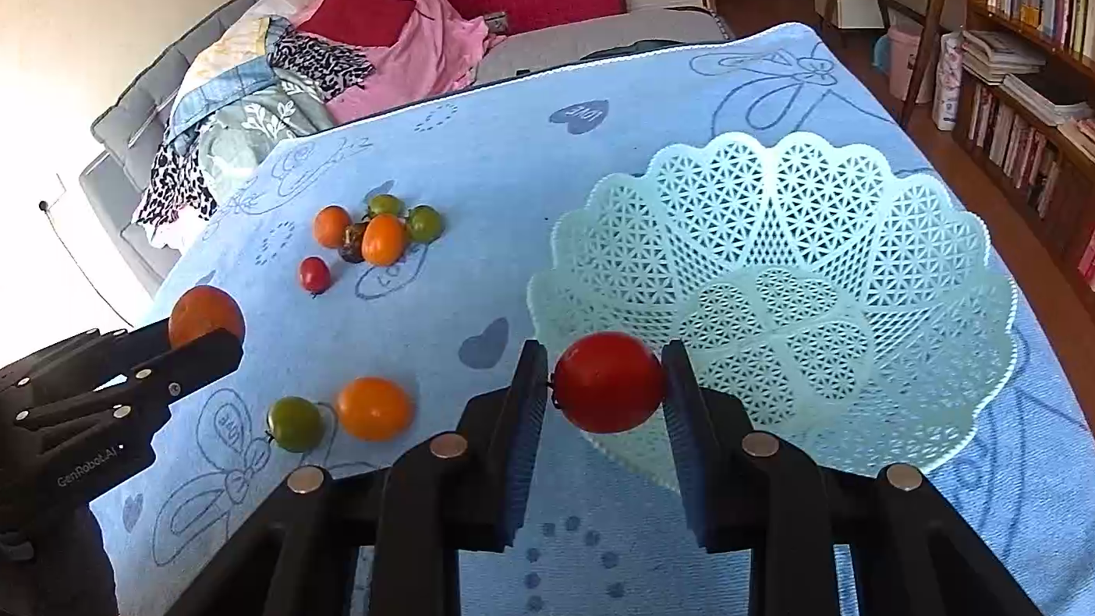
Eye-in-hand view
The green tomato near (295, 423) is fixed in place; which horizontal direction should the red tomato near (610, 382) be shifted to reach it? Answer: left
Someone wants to drag the pale lattice basket near (801, 287) to the red tomato near (610, 382). Do they drag it right or left in the picture? Answer: left
would the pale lattice basket near (801, 287) travel farther from the camera or closer to it on its way to the red tomato near (610, 382)? Answer: closer
Is the red tomato near (610, 382) at a larger or smaller distance from the camera than the green tomato near (295, 423)? Say farther or closer. Answer: closer
The gripper's maximum opening is 4 centimetres. Is the red tomato near (610, 382) narrow enough to go between the fingers? Yes or no? Answer: Yes
To reach the green tomato near (295, 423) in this image, which way should the pale lattice basket near (801, 287) go vertically? Answer: down
